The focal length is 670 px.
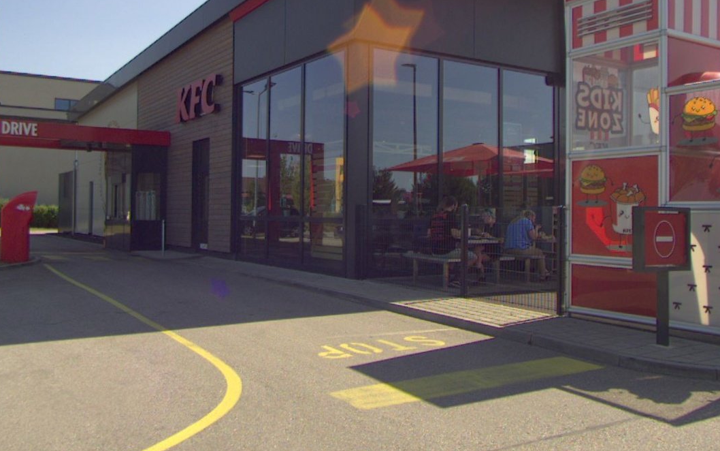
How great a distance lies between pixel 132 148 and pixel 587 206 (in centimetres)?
1443

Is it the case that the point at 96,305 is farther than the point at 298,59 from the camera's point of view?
No

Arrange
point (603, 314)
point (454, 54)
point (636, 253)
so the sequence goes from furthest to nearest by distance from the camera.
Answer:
point (454, 54) → point (603, 314) → point (636, 253)

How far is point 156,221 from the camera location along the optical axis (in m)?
19.5

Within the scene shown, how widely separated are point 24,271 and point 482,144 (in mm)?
11645

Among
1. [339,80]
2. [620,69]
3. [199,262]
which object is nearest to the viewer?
[620,69]

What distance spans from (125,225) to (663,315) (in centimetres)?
1528

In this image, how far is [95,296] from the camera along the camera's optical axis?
9.12 m

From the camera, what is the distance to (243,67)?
602 inches

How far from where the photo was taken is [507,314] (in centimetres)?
823

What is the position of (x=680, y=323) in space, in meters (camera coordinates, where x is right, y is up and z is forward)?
(3.28, -0.96, 7.44)

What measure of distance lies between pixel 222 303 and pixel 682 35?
632cm

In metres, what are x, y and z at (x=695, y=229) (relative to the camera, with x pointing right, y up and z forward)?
(3.40, -0.03, 7.31)

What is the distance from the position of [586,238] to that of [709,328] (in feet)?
5.27

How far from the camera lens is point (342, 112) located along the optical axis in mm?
12119

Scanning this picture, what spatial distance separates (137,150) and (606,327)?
15.2 metres

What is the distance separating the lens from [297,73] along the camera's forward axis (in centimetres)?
1345

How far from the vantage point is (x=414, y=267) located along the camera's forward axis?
505 inches

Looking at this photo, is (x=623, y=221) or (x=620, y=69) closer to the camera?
(x=623, y=221)

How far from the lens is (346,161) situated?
11997 mm

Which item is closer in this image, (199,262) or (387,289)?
(387,289)

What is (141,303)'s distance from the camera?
8.75 m

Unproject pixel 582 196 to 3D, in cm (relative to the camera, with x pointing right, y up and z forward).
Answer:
(262, 34, 833)
